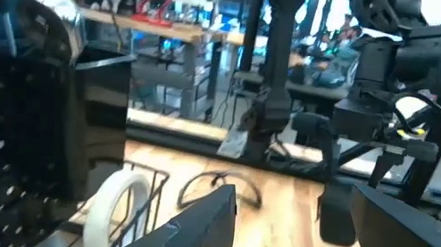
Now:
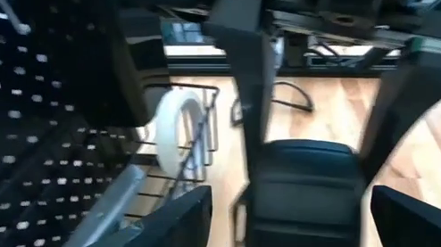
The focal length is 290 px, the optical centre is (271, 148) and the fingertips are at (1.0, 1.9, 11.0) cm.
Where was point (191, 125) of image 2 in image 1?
[132, 205]
